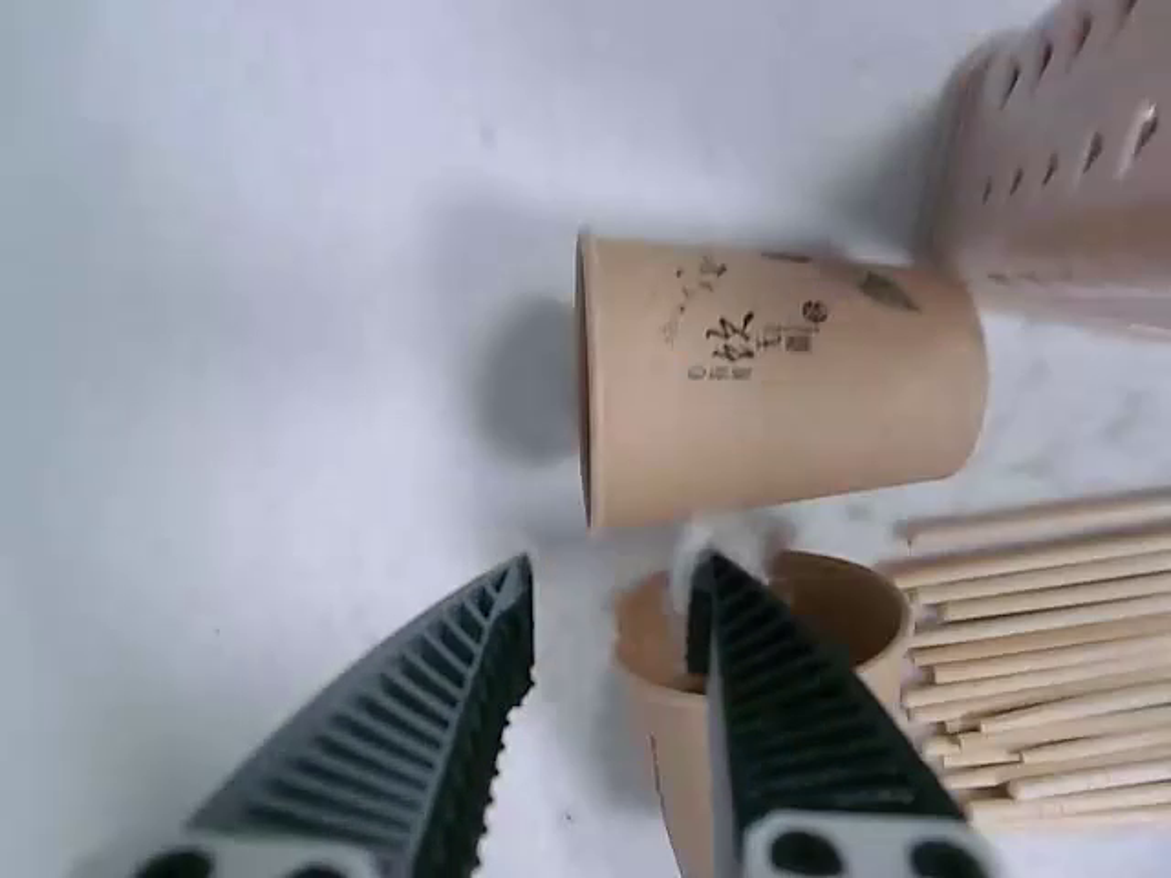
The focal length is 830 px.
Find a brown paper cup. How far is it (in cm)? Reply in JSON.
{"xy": [754, 379], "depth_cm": 16.1}
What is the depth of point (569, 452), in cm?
23.6
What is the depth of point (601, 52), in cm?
22.3
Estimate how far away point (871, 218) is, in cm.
22.7
